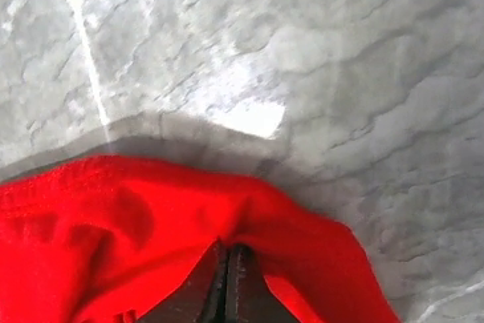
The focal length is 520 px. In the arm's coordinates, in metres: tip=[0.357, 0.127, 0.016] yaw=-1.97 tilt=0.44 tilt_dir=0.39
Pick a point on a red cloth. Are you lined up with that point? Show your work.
Red cloth: pixel (62, 253)
Where the gripper would land: (236, 245)
Gap right in the picture ≈ -0.055 m
Gap up in the picture ≈ -0.010 m
Picture right, in the arm's axes = (cos(yaw), sin(yaw)) = (cos(-1.97), sin(-1.97)) = (-0.389, -0.921)
Picture up, in the arm's axes = (-sin(yaw), cos(yaw)) = (0.921, -0.389)
Move = gap right × picture right + gap up × picture up = -0.055 × (-0.389, -0.921) + (-0.010) × (0.921, -0.389) = (0.012, 0.055) m
Goal = tip + move = (0.357, 0.127) + (0.012, 0.055) = (0.369, 0.182) m
Distance to move = √(0.012² + 0.055²) = 0.056 m
Lined up (within 0.02 m)? 0.056 ≥ 0.02, so no
